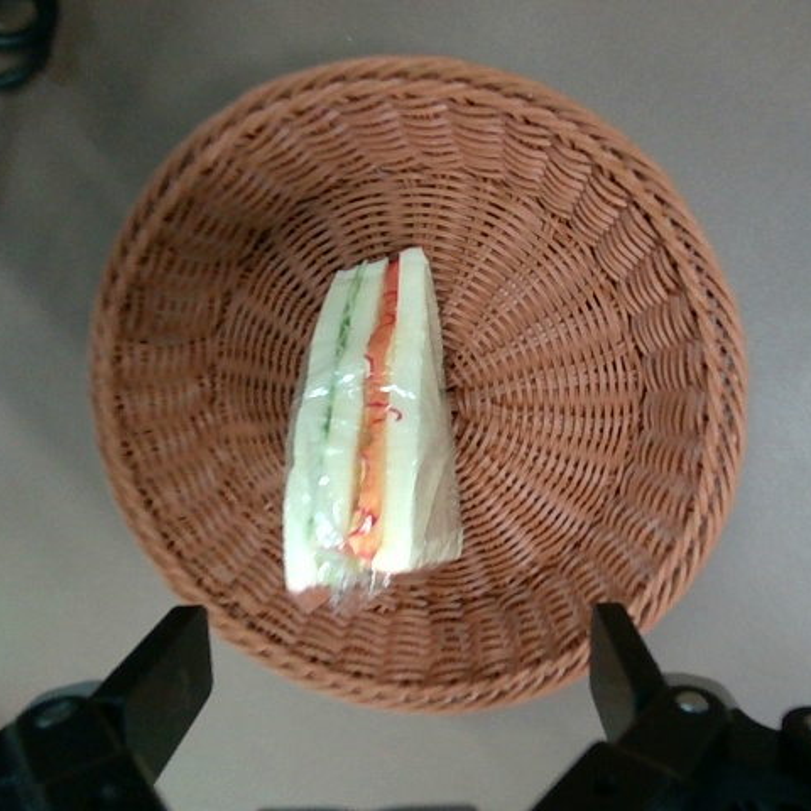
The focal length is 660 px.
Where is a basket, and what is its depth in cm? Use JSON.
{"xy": [614, 338], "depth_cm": 31.2}
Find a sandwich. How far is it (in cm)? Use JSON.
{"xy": [369, 443], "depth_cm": 24.4}
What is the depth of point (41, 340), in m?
0.359
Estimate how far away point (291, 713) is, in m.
0.393
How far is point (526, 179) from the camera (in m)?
0.292
